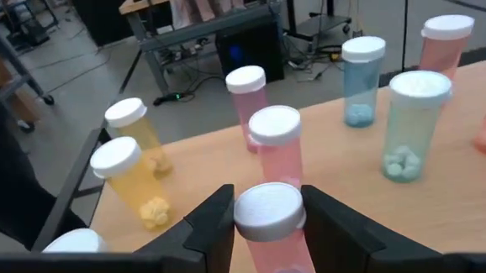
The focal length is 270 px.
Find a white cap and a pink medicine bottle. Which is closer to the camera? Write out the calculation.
White cap: pixel (270, 217), depth ≈ 9.2 cm
Pink medicine bottle: pixel (447, 28), depth ≈ 17.3 cm
Depths: 9.2 < 17.3
Answer: white cap
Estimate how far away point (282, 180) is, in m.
0.158
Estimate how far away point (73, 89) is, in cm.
336.6
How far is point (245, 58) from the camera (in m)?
2.187
